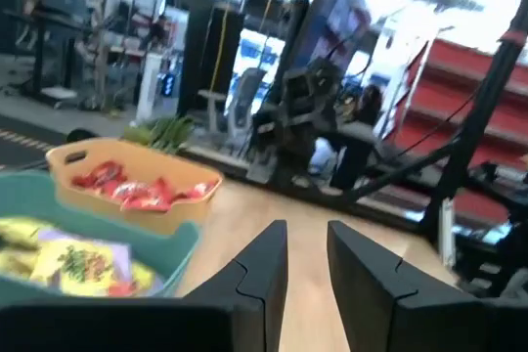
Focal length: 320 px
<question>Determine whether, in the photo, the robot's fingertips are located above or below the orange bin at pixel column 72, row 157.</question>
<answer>Below</answer>
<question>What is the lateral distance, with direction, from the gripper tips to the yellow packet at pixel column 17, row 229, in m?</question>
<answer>0.245 metres left</answer>
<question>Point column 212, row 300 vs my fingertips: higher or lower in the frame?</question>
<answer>Lower</answer>
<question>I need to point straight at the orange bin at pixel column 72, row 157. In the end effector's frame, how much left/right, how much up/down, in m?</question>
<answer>0.301 metres left / 0.064 metres down</answer>
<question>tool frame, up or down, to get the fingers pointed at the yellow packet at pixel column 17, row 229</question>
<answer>Down</answer>
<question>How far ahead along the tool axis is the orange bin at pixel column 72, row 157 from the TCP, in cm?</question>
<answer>Around 31.9 centimetres</answer>
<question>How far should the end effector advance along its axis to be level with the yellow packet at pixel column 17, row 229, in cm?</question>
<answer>Around 14.7 centimetres</answer>
